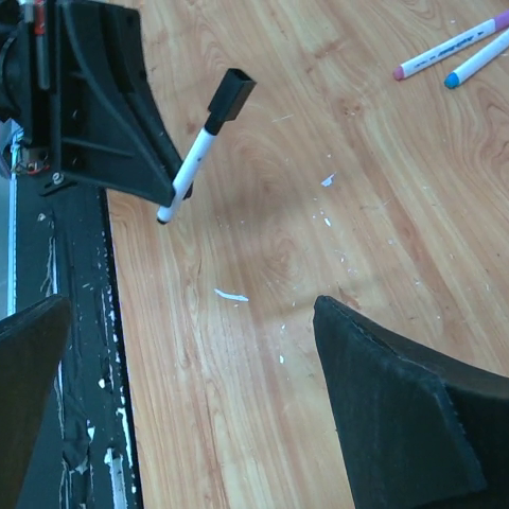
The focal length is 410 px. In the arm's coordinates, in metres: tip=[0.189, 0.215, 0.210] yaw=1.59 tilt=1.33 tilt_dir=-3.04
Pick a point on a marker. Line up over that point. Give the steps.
Marker: at (506, 18)
Where the gripper would land: (282, 384)
Error right in the picture ≈ 0.231 m
Error up in the picture ≈ 0.306 m
Picture right, in the arm's axes = (cos(yaw), sin(yaw)) = (cos(1.59), sin(1.59)) = (-0.019, 1.000)
Picture up, in the arm's axes = (-sin(yaw), cos(yaw)) = (-1.000, -0.019)
Move = error right · picture right + error up · picture up = 0.231 · (-0.019, 1.000) + 0.306 · (-1.000, -0.019) = (-0.310, 0.225) m
New position = tip + move = (0.189, 0.215) + (-0.310, 0.225) = (-0.121, 0.440) m
Distance to move = √((-0.310)² + 0.225²) = 0.383 m
Lined up before the move (within 0.02 m)? 0.383 ≥ 0.02, so no
